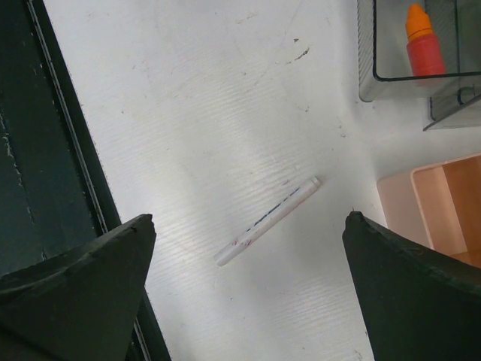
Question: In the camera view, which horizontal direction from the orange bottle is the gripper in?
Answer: Left

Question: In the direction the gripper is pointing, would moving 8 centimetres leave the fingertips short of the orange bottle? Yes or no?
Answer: Yes

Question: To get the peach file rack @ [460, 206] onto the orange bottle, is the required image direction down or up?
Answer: Up

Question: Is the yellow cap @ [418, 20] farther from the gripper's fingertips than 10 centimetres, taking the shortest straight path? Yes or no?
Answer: Yes

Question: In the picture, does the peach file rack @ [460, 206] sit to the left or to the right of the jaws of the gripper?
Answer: Right

